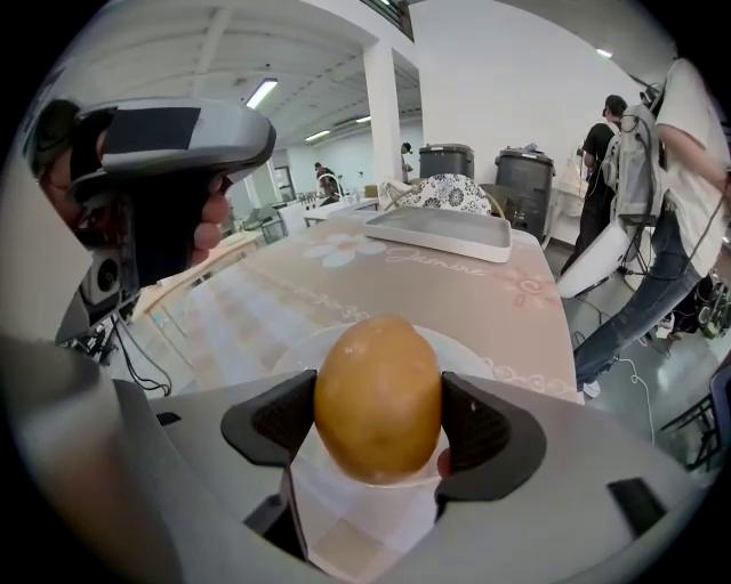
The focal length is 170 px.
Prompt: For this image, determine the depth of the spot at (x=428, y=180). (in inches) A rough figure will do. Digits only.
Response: 27

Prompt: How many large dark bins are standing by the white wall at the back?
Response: There are two large dark bins by the wall.

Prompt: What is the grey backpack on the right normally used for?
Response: It is normally used for carrying things on a person's back.

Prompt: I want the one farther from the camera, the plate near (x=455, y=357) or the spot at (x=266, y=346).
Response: spot at (x=266, y=346)

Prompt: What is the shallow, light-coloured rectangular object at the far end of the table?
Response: It is a tray.

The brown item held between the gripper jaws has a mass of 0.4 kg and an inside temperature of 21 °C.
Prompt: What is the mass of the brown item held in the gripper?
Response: Its mass is 0.4 kg.

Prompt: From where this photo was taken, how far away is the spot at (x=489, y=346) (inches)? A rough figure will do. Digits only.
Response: 5

